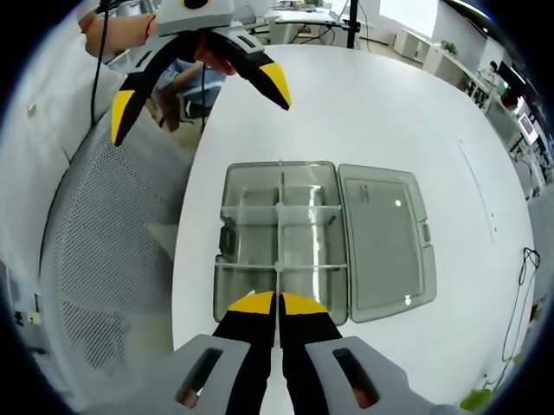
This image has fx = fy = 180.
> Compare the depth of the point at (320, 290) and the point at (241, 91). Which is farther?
point at (241, 91)
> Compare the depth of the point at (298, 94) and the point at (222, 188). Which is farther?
point at (298, 94)
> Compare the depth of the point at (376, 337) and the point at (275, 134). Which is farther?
point at (275, 134)
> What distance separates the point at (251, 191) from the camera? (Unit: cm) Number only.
22.9
